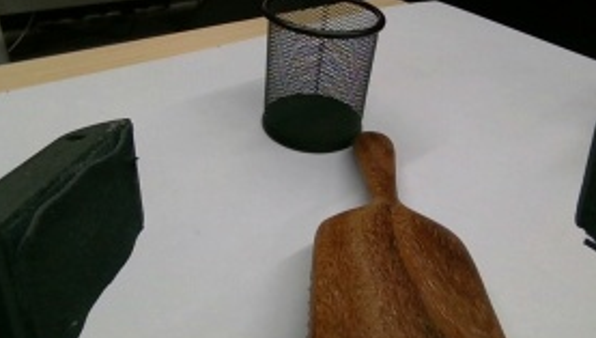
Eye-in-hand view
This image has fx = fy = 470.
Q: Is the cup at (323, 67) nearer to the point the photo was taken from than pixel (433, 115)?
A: Yes.
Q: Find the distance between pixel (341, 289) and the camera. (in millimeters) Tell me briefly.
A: Seen from the camera, pixel (341, 289) lies at a depth of 205 millimeters.
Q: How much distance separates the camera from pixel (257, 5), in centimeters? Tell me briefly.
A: The camera is separated from pixel (257, 5) by 125.6 centimeters.
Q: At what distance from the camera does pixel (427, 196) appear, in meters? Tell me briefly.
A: The depth of pixel (427, 196) is 0.329 meters.
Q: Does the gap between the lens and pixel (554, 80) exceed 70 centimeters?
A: No.
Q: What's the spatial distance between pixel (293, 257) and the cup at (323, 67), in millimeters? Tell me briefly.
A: The Euclidean distance from pixel (293, 257) to the cup at (323, 67) measures 129 millimeters.
